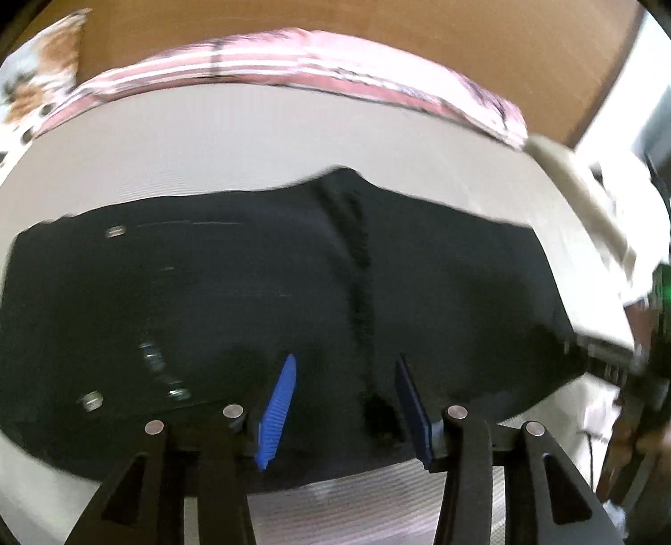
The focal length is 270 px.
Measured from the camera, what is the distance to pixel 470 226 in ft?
0.901

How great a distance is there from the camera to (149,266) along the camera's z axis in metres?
0.162

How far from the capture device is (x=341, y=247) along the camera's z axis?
206 millimetres

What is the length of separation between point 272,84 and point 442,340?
436mm

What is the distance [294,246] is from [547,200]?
53.1 cm

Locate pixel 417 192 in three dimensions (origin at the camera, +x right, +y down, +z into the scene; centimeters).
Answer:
(9.2, -9.1, 29.1)

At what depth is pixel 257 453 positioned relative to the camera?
5.9 cm

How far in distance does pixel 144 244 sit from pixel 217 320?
8.8 cm

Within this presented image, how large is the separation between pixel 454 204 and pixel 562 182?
0.585 meters

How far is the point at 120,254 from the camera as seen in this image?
159mm

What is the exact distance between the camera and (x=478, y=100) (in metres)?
0.425

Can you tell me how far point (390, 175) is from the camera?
0.294 metres

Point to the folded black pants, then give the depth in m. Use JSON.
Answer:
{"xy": [253, 289], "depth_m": 0.175}

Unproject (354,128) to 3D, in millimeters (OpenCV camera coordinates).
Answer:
(24, -197, 334)

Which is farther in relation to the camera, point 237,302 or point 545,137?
point 545,137

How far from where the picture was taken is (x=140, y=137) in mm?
246

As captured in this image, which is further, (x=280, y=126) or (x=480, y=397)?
(x=280, y=126)

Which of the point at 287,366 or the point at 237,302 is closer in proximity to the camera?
the point at 287,366
